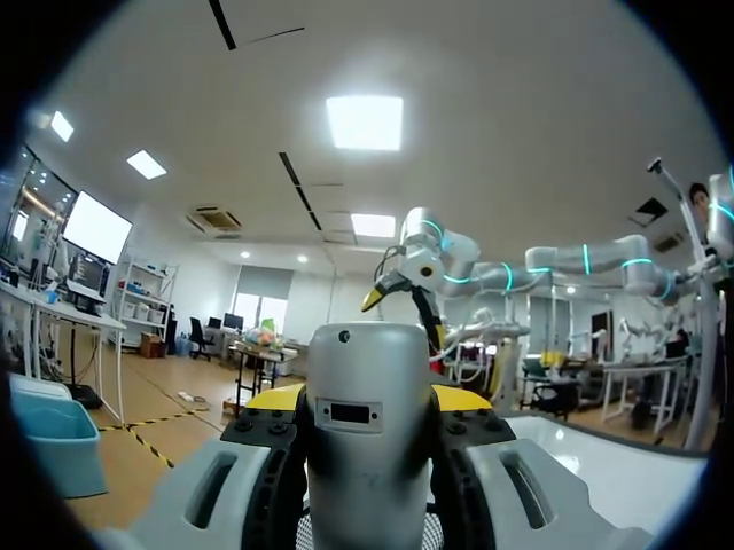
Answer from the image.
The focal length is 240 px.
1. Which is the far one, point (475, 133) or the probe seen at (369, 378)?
Point (475, 133).
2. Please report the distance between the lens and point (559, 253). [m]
0.644m.
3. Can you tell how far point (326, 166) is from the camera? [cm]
229.3cm.
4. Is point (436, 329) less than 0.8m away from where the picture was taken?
Yes.
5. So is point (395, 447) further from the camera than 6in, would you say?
No.
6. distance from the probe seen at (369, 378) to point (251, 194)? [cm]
338.0cm.
